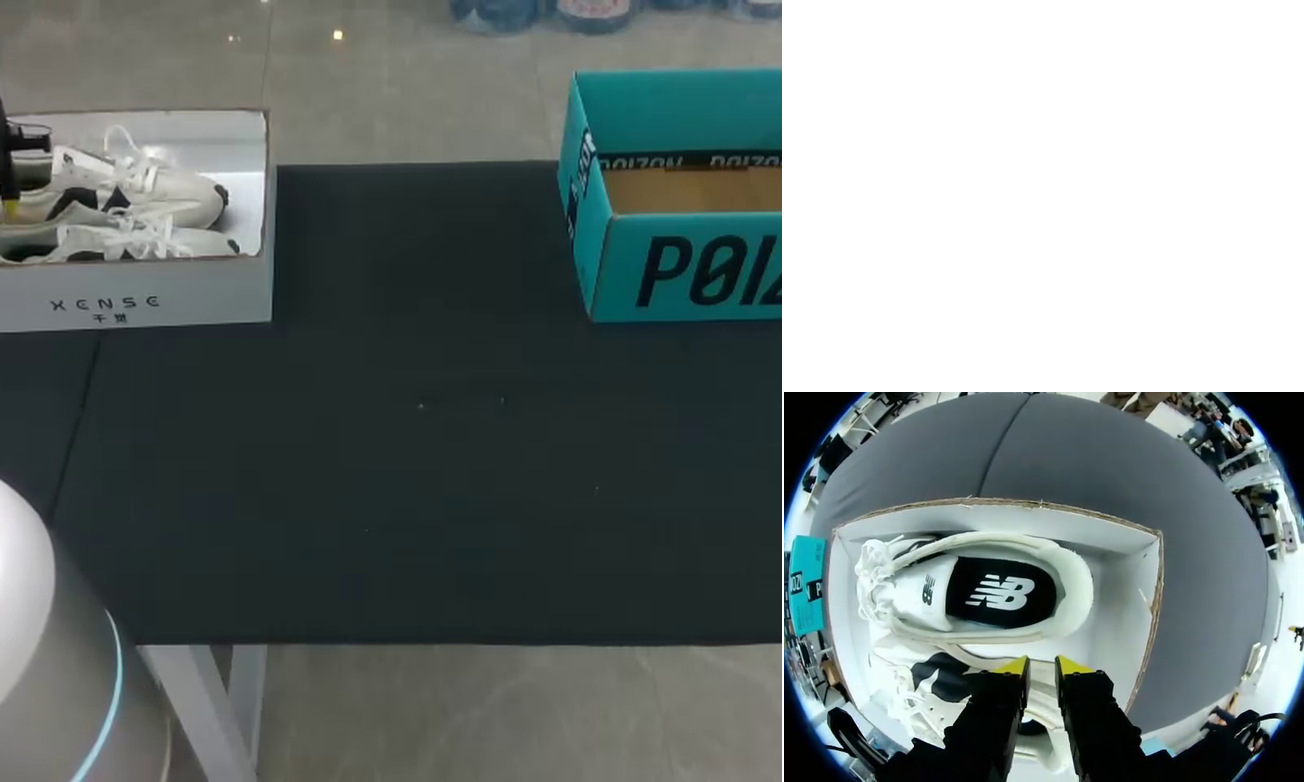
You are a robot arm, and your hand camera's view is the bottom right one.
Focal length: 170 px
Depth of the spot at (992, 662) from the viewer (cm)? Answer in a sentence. From the lens, the spot at (992, 662) is about 17.0 cm away.
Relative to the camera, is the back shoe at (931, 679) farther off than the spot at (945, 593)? Yes.
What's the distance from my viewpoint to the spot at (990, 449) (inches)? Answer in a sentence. The camera sees the spot at (990, 449) at a depth of 7.0 in.
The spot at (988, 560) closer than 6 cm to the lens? No.
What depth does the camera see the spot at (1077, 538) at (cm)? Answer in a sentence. From where the picture was taken, the spot at (1077, 538) is about 12.1 cm away.
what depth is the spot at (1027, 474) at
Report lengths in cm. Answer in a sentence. The distance from the camera to the spot at (1027, 474) is 18.4 cm.
